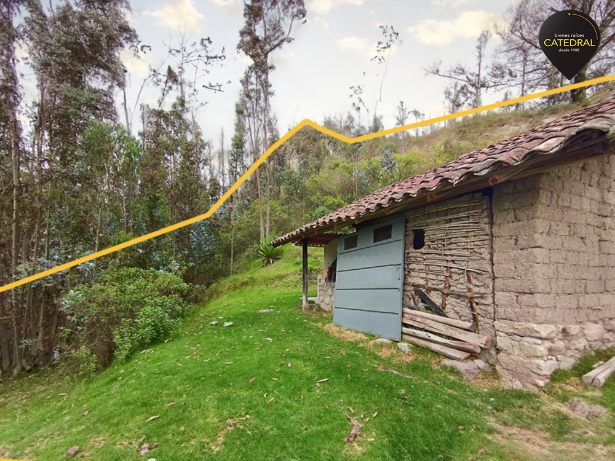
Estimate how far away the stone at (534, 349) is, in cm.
314.6
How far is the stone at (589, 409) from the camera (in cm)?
279.3
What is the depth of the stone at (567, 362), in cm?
328.9
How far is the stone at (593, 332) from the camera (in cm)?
371.9
